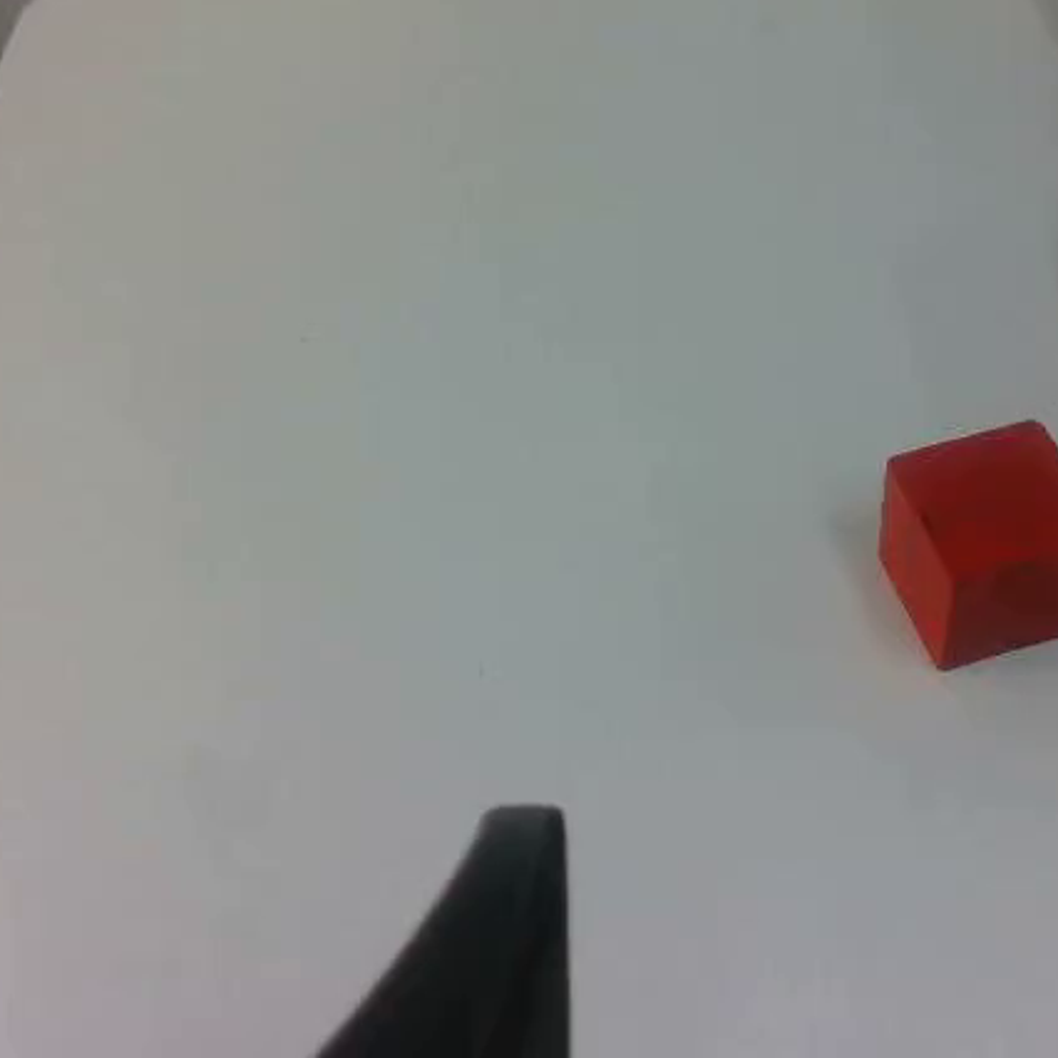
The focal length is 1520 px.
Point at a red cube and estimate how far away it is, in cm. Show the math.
Location: (992, 530)
Endpoints: (965, 438), (1024, 644)
Apparent size = sqrt((1024 - 965)^2 + (644 - 438)^2) = 214 px
Real size: about 6.4 cm
Distance from the camera = focal length * real size / apparent size = 1520 * 6.4 / 214 = 45.5 cm
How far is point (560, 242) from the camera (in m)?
0.608
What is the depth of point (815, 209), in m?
0.608
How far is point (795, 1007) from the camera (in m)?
0.401
